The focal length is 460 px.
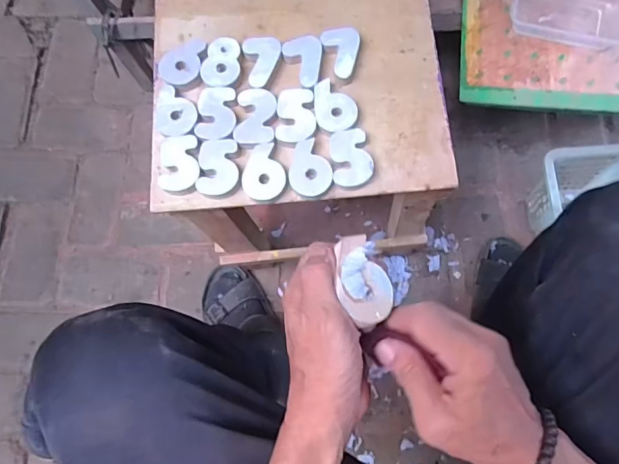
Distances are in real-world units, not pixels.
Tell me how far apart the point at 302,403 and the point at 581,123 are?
854 millimetres

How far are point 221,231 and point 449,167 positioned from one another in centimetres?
28.6

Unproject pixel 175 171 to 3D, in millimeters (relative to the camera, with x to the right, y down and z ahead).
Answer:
(-140, -64, 498)

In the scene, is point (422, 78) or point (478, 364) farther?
point (422, 78)

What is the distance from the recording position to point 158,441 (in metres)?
0.296

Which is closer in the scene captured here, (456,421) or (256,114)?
(456,421)

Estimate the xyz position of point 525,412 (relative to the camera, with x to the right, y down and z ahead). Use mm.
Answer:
(140, 117, 286)

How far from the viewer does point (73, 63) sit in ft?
3.384

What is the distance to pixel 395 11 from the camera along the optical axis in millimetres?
544

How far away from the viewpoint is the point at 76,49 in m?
1.038

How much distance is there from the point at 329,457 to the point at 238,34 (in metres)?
0.468

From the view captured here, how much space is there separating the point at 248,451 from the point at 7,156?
910 millimetres

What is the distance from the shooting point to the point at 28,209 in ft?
3.093

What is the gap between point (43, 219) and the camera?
36.72 inches

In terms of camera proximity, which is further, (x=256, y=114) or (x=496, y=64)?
(x=496, y=64)

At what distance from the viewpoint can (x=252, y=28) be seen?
553 millimetres

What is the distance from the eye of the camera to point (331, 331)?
0.287 m

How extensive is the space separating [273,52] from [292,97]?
63 millimetres

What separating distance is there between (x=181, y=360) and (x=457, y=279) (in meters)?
0.598

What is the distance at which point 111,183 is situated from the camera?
3.102 ft

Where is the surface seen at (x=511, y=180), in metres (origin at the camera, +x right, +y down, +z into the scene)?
(0.389, -0.100, 0.850)

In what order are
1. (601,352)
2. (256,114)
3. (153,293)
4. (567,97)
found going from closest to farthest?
(601,352) → (256,114) → (567,97) → (153,293)

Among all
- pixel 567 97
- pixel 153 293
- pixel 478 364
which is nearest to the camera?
pixel 478 364
